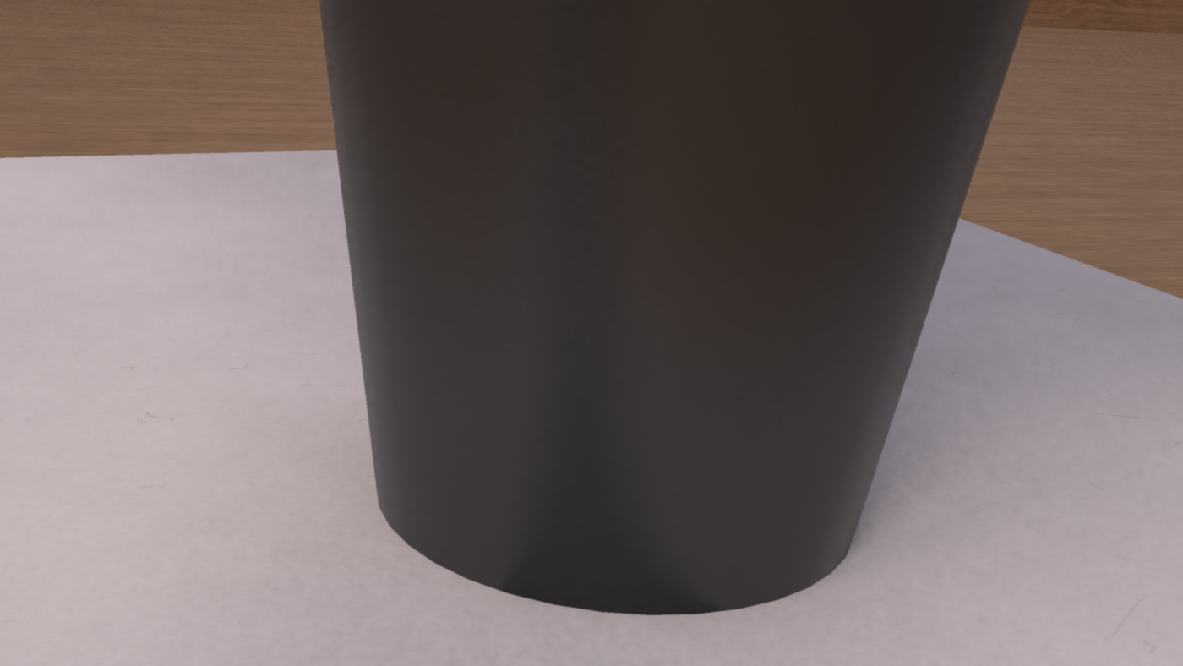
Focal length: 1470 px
Taking the surface at (x=674, y=581) as the reference, the surface at (x=327, y=142) is farther away by 161 centimeters.
The distance between the lens and the surface at (x=784, y=249) is 13 centimeters.
Looking through the camera, the surface at (x=1048, y=308) is about 27 centimeters away.
Comparing the surface at (x=24, y=75) with the surface at (x=941, y=30), the nearer to the camera is the surface at (x=941, y=30).
A straight line from the surface at (x=828, y=606) to the surface at (x=941, y=30) would be 6 centimeters long.
The surface at (x=828, y=606) sits 15 centimeters from the camera.
